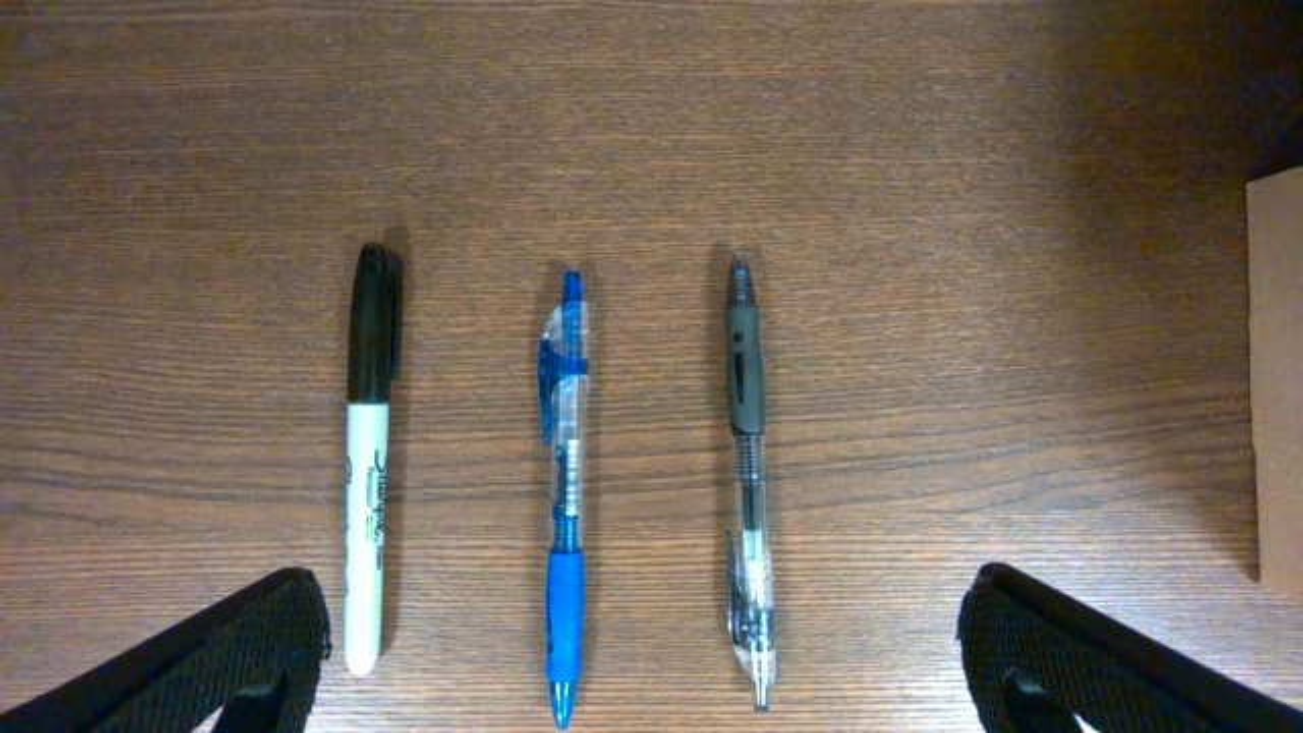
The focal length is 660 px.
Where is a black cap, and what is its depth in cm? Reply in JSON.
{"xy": [377, 284], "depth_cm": 20.7}
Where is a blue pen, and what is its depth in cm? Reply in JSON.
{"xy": [562, 349], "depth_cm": 20.8}
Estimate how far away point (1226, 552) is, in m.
0.215
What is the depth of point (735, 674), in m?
0.215
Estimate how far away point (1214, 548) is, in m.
0.215
